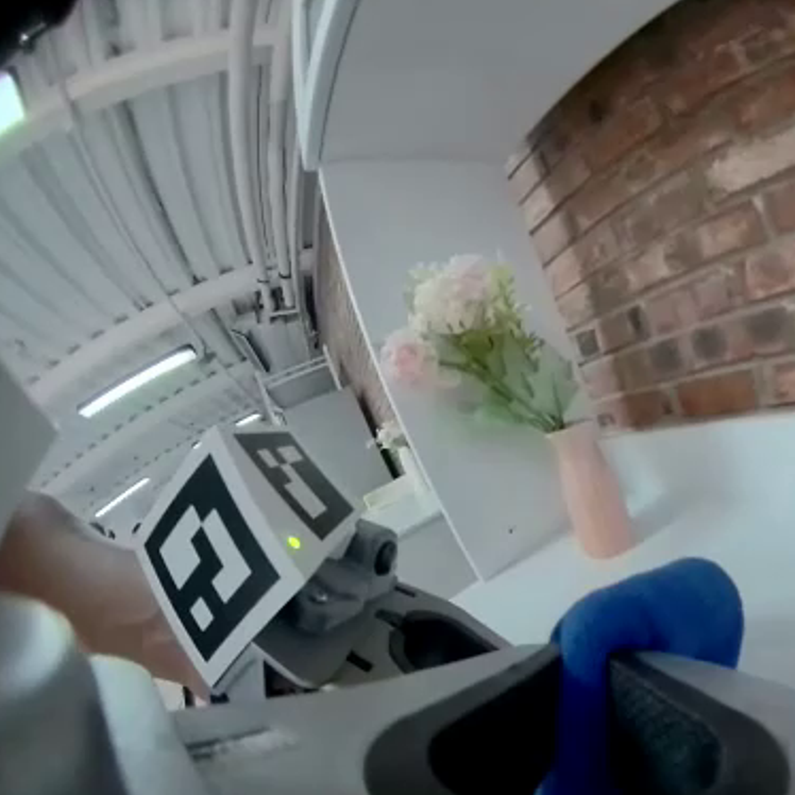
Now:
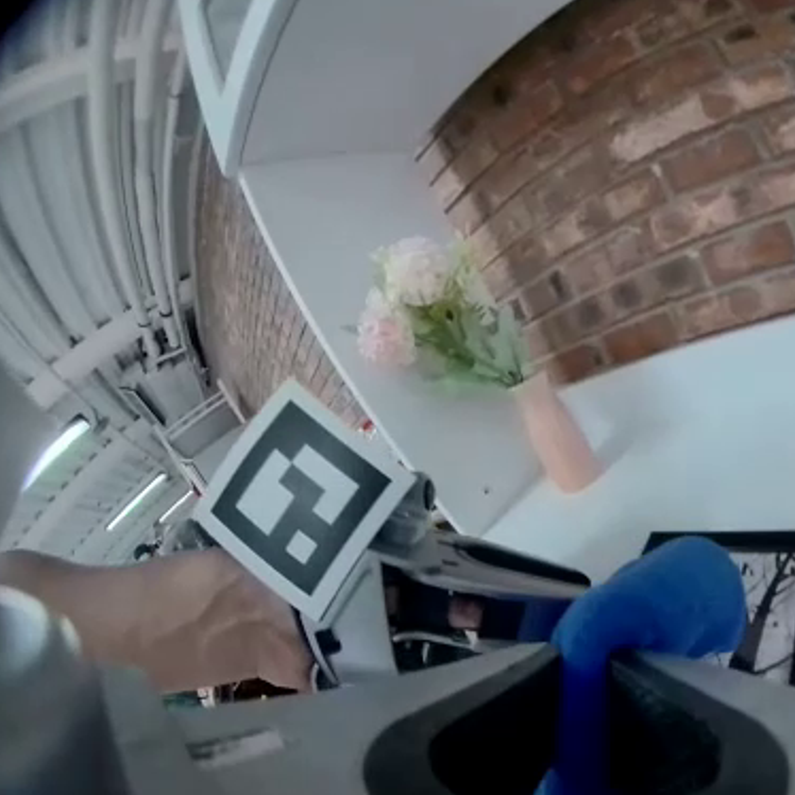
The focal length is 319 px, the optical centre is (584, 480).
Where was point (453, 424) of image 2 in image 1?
[491, 455]
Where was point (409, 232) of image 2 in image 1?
[473, 248]
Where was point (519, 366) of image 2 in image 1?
[561, 411]
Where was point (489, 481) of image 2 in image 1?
[515, 522]
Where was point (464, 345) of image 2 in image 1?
[502, 380]
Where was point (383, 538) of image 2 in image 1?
[292, 617]
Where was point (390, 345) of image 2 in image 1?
[406, 375]
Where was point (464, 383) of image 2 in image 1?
[496, 420]
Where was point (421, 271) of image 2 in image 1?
[449, 297]
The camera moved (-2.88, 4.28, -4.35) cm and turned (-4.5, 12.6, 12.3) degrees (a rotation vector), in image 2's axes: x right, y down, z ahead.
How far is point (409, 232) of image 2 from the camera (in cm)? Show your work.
Same point in image 1: (473, 248)
Lens distortion: too large to triangulate
Estimated depth ~ 30.6 cm
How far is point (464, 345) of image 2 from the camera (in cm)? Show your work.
Same point in image 1: (502, 380)
Lens distortion: too large to triangulate
Estimated depth ~ 26.8 cm
